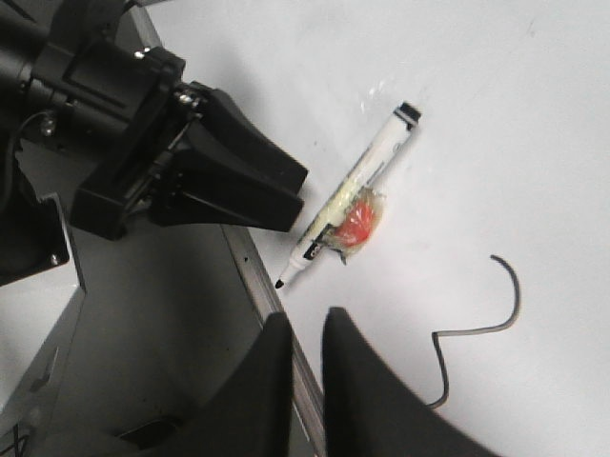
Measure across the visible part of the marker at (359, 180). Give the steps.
Physical size ≈ 14.0 cm
Opposite edges: (280, 286), (413, 108)
Apparent size = √((413 - 280)² + (286 - 108)²) = 222 px
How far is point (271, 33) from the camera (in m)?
0.376
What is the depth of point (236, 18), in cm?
40.4
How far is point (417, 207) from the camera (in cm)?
27.5
